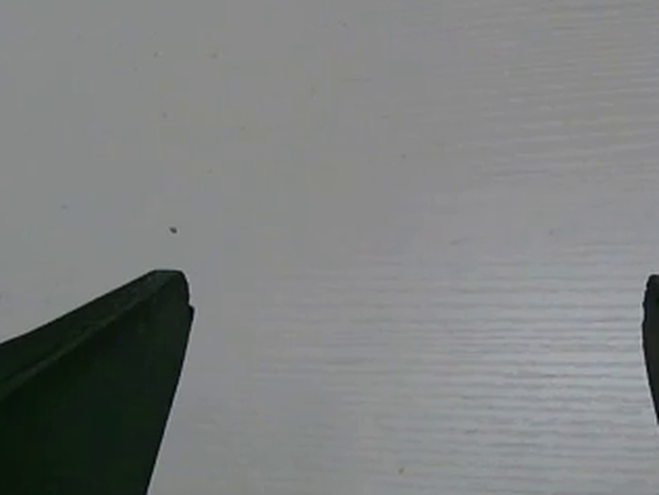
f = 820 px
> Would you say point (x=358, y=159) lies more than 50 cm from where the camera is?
No
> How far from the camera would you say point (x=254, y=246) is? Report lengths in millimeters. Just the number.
258
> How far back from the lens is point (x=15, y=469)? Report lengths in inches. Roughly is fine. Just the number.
4
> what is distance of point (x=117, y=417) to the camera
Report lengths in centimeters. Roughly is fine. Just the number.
13
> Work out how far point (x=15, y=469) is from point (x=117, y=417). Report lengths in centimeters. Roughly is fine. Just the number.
3
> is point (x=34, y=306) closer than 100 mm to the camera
No
